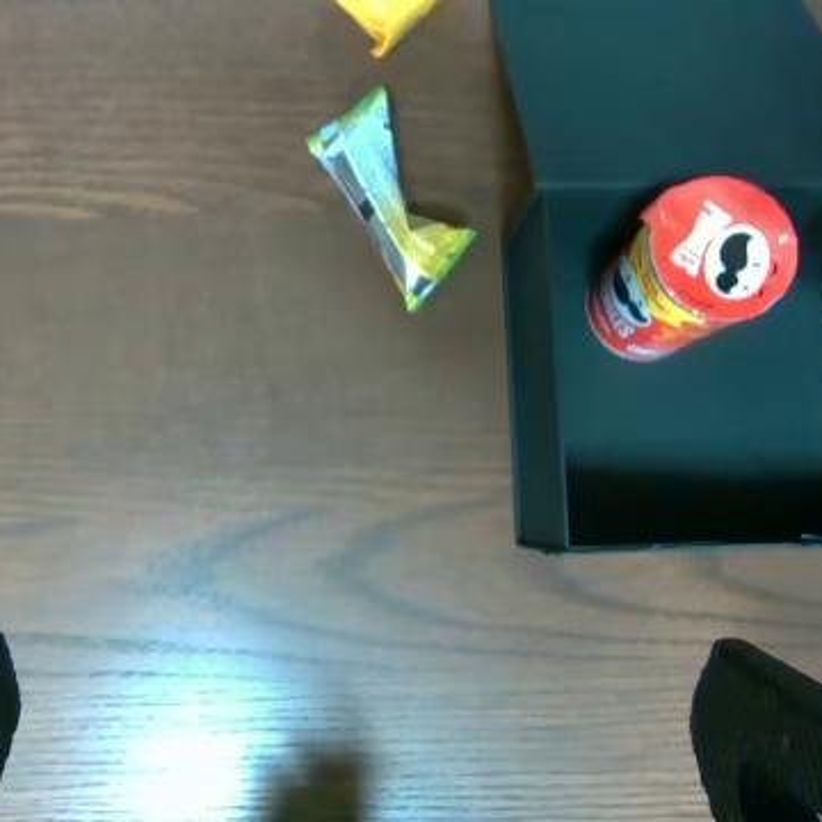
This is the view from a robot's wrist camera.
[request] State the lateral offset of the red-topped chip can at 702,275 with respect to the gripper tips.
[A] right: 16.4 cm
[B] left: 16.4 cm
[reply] [A]
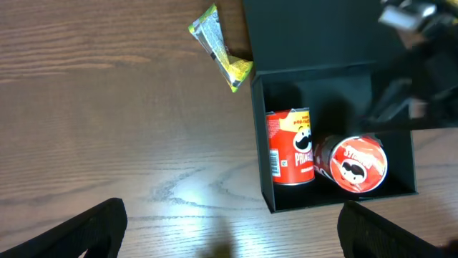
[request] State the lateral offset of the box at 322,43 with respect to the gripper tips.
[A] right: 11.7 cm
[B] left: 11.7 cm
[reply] [A]
